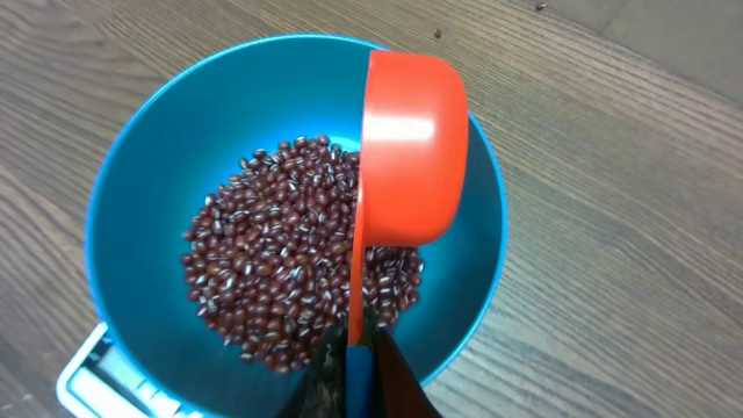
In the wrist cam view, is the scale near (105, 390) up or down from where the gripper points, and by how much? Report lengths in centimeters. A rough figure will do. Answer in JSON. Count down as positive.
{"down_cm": 10}
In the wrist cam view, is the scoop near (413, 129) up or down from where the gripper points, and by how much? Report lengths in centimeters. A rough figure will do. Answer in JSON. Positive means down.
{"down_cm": -5}
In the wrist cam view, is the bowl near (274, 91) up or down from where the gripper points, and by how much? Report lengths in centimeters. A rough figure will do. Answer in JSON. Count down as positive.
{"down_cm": -4}
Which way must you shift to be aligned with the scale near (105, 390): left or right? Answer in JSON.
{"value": "left"}
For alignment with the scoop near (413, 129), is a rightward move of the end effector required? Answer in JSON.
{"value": true}
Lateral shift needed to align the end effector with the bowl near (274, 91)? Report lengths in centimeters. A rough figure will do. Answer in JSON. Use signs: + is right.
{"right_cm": -5}
